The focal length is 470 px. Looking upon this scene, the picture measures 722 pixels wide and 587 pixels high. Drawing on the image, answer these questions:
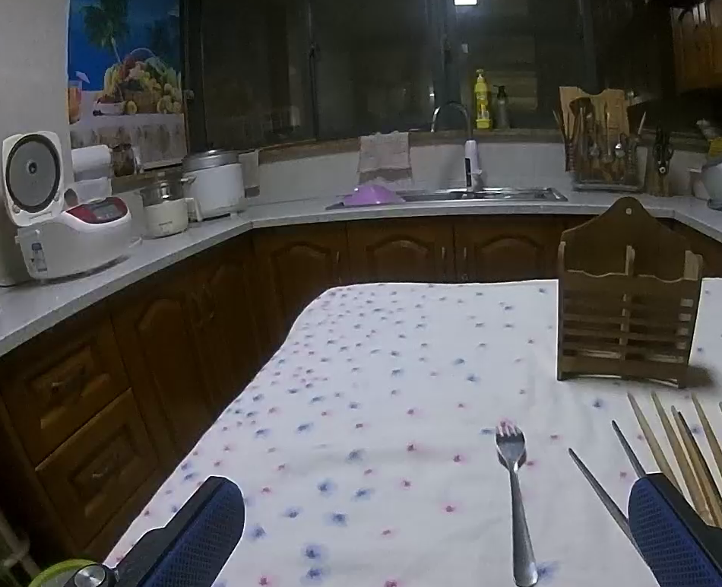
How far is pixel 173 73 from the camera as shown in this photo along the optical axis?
2.140 meters

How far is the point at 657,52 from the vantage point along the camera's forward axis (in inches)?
63.42

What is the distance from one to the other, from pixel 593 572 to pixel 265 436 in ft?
0.973

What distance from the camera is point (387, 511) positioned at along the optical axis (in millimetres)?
301

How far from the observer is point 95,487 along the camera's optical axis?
35.01 inches

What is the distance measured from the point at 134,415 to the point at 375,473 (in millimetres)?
936

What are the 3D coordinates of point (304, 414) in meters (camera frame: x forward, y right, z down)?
(0.438, -0.056, 0.115)

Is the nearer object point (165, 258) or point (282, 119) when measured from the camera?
point (165, 258)

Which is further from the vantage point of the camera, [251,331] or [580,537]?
[251,331]

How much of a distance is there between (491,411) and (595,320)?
0.138 metres

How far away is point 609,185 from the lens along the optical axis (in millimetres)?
1599

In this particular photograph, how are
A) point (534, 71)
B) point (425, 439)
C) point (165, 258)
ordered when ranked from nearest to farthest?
point (425, 439) < point (165, 258) < point (534, 71)

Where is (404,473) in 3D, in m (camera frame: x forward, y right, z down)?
(0.338, 0.031, 0.136)

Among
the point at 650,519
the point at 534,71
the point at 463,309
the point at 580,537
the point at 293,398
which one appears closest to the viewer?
the point at 650,519

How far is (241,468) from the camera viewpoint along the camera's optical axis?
0.367 metres

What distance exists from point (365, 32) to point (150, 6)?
1.115 m

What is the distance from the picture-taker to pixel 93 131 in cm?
166.0

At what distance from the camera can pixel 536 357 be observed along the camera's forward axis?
0.495m

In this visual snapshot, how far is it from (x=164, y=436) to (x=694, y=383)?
1.208 m

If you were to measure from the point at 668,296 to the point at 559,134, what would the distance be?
159.7cm

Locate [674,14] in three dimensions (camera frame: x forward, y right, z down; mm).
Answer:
(1436, 1279, -1281)

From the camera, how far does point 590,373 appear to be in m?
0.433

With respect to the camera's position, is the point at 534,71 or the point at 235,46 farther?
the point at 235,46
